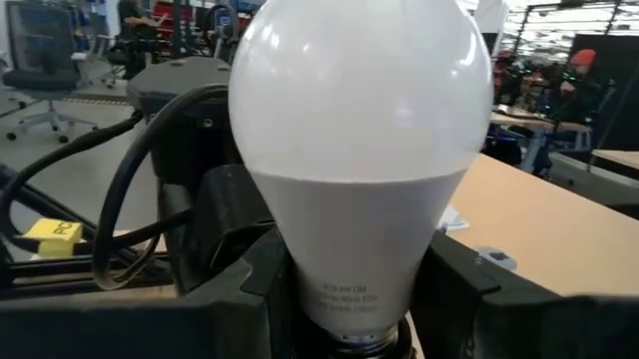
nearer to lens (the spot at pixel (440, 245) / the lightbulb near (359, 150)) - the lightbulb near (359, 150)
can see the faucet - no
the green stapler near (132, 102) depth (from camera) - no green stapler in this image
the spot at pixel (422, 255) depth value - 3.1 in
